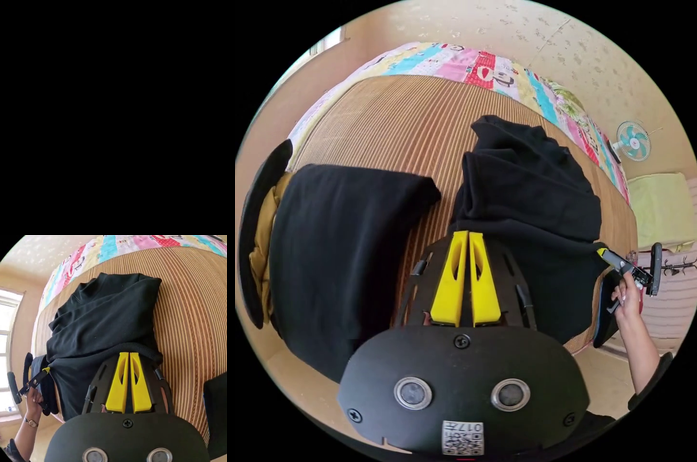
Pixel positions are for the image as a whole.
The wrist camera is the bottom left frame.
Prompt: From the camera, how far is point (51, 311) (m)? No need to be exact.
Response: 0.40 metres

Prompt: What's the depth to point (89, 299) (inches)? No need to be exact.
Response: 9 inches

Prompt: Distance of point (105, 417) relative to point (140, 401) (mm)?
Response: 30 millimetres

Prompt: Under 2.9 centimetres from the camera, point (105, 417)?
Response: no

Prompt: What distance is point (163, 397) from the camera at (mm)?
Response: 58 millimetres

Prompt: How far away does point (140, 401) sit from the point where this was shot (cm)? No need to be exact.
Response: 6 centimetres

